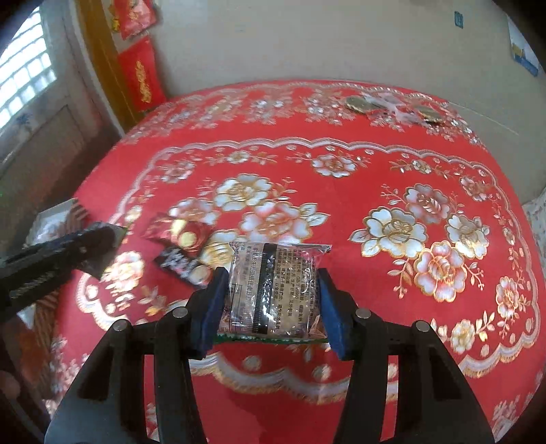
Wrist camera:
Assess if the surface at <305, 375> is at a larger distance from the camera than the surface at <333, 314>. Write 1 for yes and 0 for no.
1
Assess if the surface at <402, 89> is at a larger distance from the camera than the surface at <426, 361>. Write 1 for yes and 0 for no.
1
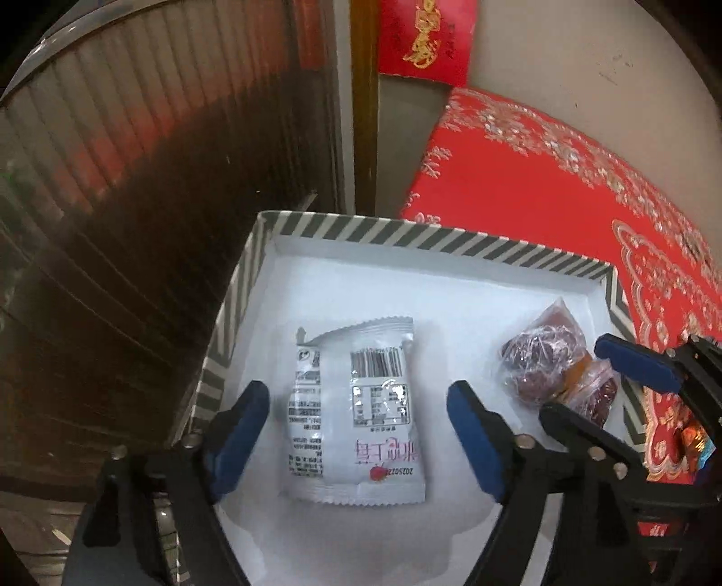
Assess if the surface at <447, 504> is at a larger distance from the camera than the surface at <564, 225>. Write 1 for yes and 0 for no.
0
Assess if the surface at <509, 144> is at a larger distance from the camera than the surface at <346, 441>. Write 1 for yes and 0 for no.
1
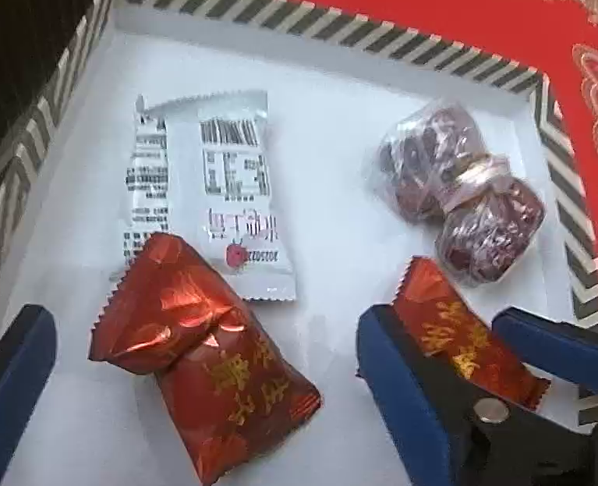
Assess if the surface at <217, 225> is at a larger distance from the camera than the surface at <38, 81>. Write 1 for yes and 0 for no.
0
Assess if the surface at <447, 83> is at a larger distance from the camera than the surface at <395, 1>. Write 1 for yes and 0 for no.
0
